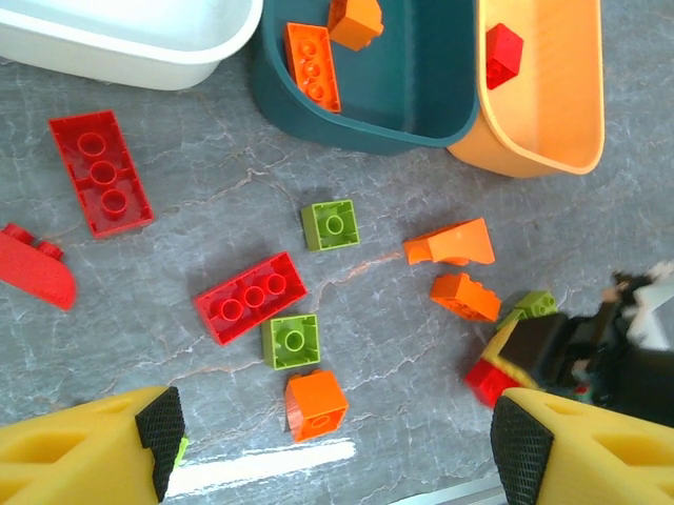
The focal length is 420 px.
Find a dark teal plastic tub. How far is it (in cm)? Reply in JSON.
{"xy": [408, 94], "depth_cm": 34.8}
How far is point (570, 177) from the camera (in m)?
0.46
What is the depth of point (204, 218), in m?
0.27
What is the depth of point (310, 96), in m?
0.29
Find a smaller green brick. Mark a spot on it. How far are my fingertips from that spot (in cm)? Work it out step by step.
Where the fingertips would meet: pixel (337, 406), depth: about 9.4 cm
Smaller green brick: pixel (331, 228), depth: about 29.3 cm
Forward = object depth - fingertip depth = 29.3 - 9.4 = 19.9 cm
Right of the fingertips: about -0.2 cm
Down from the fingertips: about -5.2 cm
Total distance = sqrt(forward^2 + right^2 + down^2) = sqrt(19.9^2 + (-0.2)^2 + (-5.2)^2) = 20.6 cm
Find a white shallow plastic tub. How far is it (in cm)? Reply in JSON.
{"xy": [166, 53], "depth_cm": 19.9}
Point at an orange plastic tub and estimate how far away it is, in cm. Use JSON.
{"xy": [539, 125], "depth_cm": 42.2}
